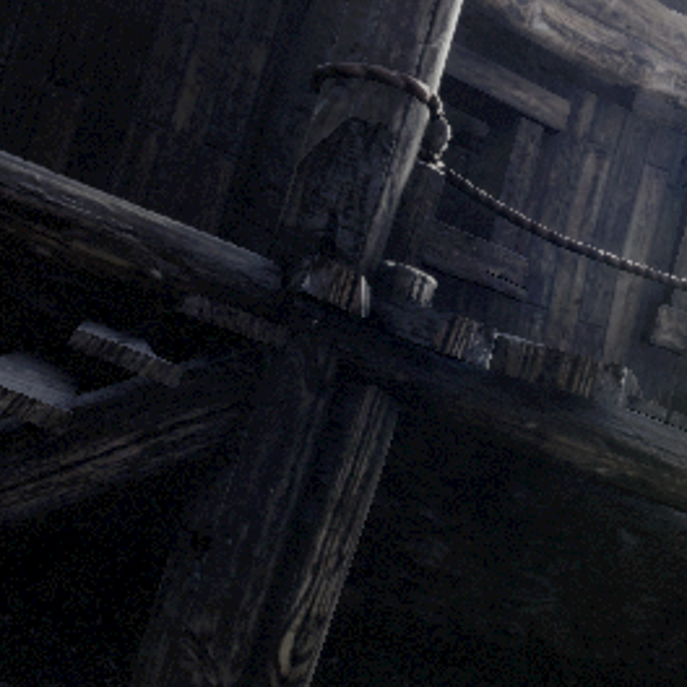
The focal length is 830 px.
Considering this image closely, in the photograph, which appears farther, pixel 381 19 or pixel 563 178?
pixel 563 178

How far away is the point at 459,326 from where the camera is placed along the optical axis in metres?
2.77

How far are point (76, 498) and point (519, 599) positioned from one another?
4.07 m

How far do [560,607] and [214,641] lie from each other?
394 centimetres

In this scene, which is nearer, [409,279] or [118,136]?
[409,279]

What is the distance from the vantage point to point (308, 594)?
9.67 ft

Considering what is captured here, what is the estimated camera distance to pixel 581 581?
241 inches

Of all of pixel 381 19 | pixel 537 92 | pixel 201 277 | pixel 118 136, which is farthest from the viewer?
pixel 537 92

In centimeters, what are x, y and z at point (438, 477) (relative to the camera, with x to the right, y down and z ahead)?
(64, 92, 570)

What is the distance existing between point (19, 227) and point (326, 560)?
61.3 inches

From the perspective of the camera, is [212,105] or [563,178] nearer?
[212,105]

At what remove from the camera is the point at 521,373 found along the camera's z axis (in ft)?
9.70

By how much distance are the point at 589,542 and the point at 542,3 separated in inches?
141

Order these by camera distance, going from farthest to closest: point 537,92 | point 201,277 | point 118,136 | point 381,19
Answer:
point 537,92 > point 118,136 > point 381,19 > point 201,277

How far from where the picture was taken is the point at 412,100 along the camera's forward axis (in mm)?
3095

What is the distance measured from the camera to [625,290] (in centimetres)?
617

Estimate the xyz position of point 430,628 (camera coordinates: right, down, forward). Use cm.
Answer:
(59, 196, 570)

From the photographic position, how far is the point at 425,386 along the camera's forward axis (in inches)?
121

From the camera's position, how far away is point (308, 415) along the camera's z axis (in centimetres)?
289

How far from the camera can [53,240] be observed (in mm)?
2707

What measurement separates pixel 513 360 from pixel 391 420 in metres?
0.50

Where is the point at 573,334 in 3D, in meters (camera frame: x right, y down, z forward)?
(1.62, -0.06, 6.03)

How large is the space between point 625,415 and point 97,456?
6.78 ft
